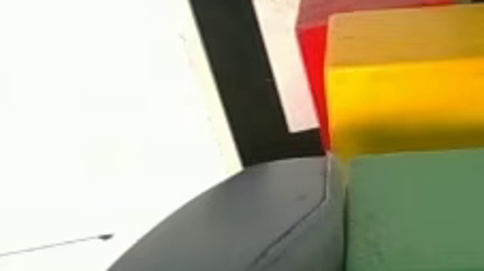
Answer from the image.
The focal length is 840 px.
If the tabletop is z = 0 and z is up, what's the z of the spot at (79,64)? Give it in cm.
About 0.0 centimetres
